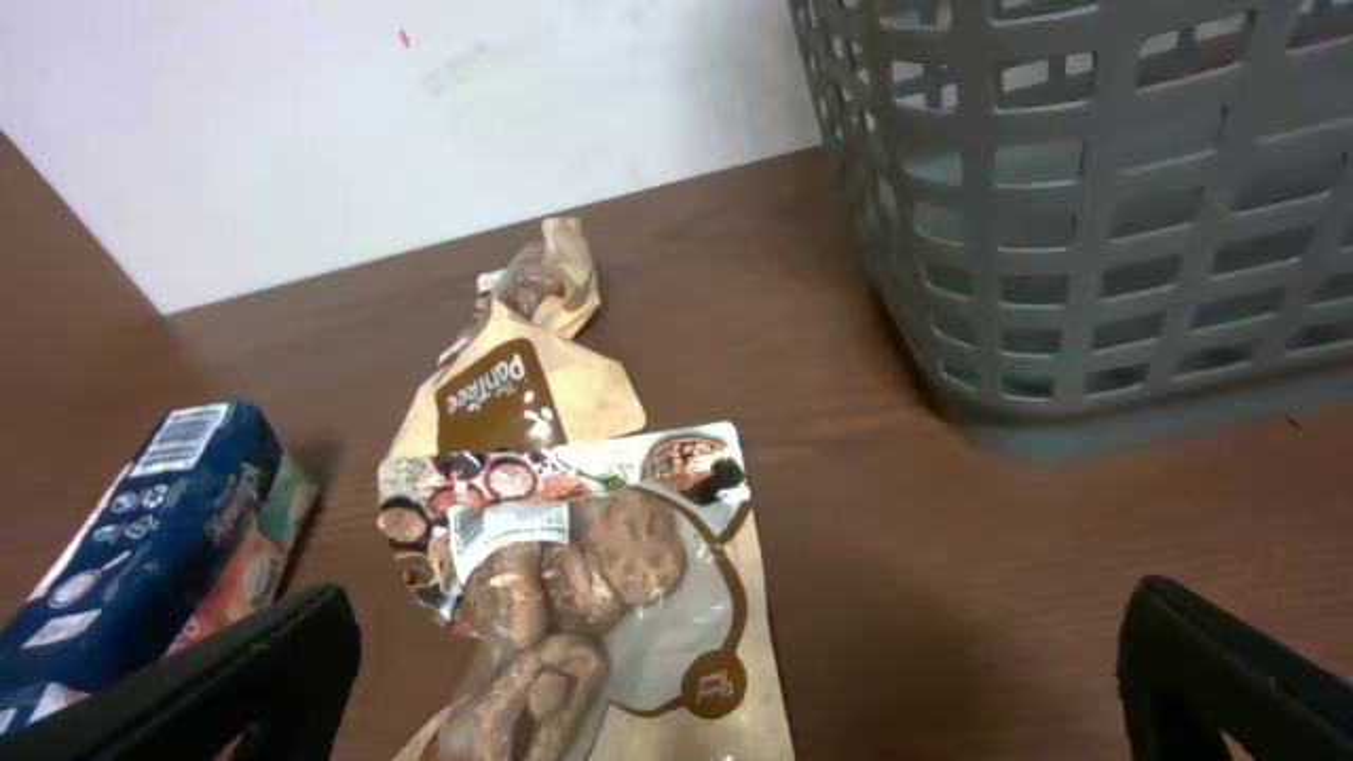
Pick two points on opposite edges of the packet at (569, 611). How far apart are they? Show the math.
Real size ≈ 12.3 cm
Edges: (447, 625), (764, 589)
Apparent size = sqrt((764 - 447)^2 + (625 - 589)^2) = 319 px
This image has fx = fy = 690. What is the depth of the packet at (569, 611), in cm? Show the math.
Distance from the camera = focal length * real size / apparent size = 690 * 12.3 / 319 = 26.6 cm
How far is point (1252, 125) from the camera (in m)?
0.169
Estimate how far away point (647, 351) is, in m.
0.425
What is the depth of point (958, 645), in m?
0.241
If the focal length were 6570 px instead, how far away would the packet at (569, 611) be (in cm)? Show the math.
Distance from the camera = focal length * real size / apparent size = 6570 * 12.3 / 319 = 253.3 cm
